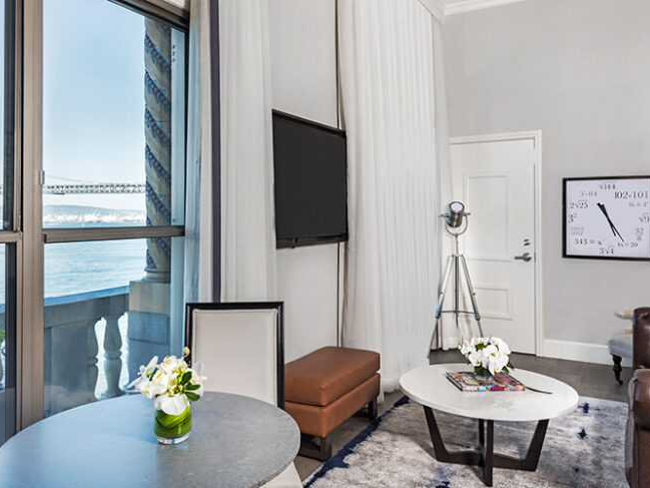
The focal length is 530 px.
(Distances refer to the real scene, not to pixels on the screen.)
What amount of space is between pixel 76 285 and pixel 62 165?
1.61ft

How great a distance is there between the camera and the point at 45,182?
2033mm

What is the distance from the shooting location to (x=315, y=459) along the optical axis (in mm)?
2786

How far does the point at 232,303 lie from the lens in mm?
2299

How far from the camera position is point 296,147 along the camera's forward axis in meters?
3.22

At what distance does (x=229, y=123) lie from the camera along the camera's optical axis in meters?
2.59

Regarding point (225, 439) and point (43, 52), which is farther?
point (43, 52)

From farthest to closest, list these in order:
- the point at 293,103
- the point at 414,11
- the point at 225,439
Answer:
1. the point at 414,11
2. the point at 293,103
3. the point at 225,439

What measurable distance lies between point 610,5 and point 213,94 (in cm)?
397

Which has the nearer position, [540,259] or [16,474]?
[16,474]

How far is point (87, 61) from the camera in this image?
2.22m

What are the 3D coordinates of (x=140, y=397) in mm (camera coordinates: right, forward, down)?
(-620, 1767, 516)

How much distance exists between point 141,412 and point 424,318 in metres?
3.36

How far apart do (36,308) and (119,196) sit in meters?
0.63

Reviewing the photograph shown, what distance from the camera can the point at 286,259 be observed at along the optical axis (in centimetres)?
335

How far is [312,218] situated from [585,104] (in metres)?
2.99

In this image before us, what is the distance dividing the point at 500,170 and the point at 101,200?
13.2 feet

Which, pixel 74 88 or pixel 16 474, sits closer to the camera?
pixel 16 474

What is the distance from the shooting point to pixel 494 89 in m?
5.21

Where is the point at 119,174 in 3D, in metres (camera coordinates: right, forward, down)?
(-0.93, 2.38, -0.31)

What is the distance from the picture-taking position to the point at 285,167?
311cm

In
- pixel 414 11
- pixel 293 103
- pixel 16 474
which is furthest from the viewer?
pixel 414 11

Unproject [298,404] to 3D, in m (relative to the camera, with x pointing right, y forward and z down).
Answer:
(-0.14, 2.79, 0.84)
